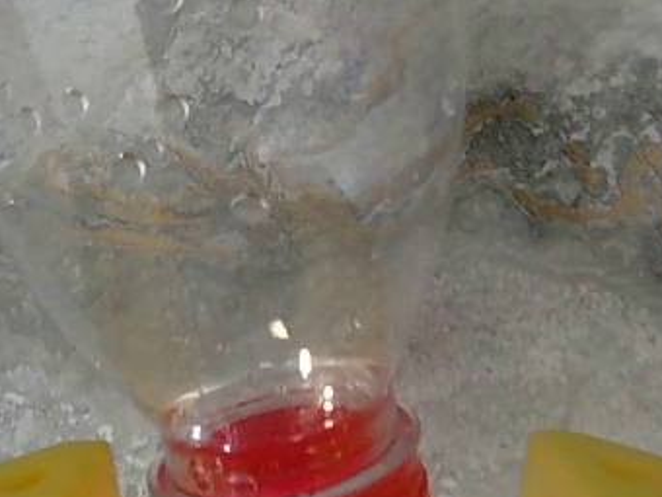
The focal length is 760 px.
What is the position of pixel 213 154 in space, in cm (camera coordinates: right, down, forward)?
(-1.9, -1.5, 12.2)

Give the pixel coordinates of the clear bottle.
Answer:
(213,104)

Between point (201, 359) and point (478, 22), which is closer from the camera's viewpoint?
point (478, 22)

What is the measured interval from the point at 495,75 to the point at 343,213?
0.102ft

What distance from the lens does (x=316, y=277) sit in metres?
0.123

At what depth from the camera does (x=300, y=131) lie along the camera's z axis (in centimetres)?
11.8

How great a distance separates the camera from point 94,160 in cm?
12.6

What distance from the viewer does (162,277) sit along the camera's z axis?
129mm

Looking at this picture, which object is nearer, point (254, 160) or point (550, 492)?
point (550, 492)

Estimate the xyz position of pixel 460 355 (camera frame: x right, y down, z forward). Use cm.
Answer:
(2.0, 1.7, 12.2)

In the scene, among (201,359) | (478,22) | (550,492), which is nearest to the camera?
(550,492)

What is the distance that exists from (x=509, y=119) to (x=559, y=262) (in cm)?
2.3

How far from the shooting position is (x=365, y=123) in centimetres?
11.6

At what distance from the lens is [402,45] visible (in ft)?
0.370

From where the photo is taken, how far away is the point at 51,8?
0.400ft

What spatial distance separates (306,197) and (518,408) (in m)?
0.047

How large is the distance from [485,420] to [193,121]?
0.218ft

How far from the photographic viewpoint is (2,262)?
13.4cm
